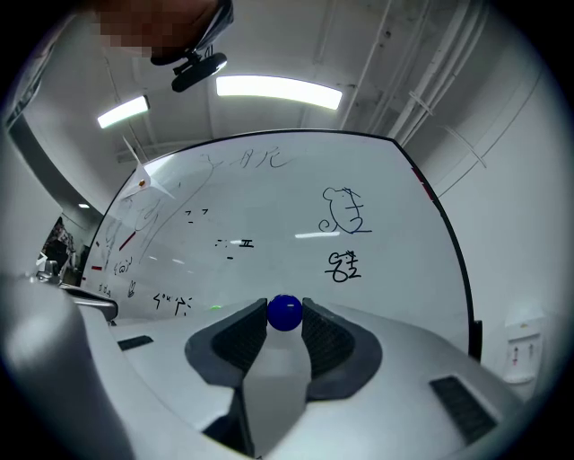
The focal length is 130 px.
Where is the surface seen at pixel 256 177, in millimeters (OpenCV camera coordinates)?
(-65, -117, 280)

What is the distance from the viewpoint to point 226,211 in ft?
0.791

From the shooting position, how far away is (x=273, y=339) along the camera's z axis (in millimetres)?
142

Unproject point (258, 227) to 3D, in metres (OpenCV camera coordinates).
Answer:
(-0.046, -0.005, 0.219)

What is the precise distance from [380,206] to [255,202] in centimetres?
23.8

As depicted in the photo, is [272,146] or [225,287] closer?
[225,287]

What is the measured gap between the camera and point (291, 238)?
8.11 inches

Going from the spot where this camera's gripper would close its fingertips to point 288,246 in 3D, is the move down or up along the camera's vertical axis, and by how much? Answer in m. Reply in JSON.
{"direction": "up", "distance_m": 0.030}

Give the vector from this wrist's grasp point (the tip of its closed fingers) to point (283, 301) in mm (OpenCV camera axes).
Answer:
(5, 7, 1)

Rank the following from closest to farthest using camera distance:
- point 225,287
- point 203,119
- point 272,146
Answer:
point 225,287 < point 272,146 < point 203,119

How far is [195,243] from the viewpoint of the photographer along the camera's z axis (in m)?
0.214

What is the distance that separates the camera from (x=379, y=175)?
0.870 ft

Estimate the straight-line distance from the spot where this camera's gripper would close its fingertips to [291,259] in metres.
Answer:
0.086

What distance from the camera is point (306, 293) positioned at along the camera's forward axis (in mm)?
167

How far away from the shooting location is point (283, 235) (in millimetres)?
209

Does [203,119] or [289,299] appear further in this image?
[203,119]

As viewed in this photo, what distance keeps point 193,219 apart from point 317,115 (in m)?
2.134

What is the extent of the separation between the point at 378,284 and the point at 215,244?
0.257m

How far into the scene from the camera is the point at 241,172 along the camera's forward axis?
296 millimetres

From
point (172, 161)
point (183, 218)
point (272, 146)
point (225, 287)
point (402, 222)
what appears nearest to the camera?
point (225, 287)

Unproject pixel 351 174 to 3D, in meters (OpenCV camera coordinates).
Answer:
(0.141, -0.123, 0.268)

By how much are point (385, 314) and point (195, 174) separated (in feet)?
1.635

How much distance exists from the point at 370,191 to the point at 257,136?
37.9 centimetres

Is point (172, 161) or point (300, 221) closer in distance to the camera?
point (300, 221)

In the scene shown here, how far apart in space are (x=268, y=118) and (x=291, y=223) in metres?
2.219

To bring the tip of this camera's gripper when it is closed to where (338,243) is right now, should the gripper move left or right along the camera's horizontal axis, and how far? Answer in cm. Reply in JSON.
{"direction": "right", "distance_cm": 8.6}

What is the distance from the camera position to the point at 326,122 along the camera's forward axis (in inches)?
63.04
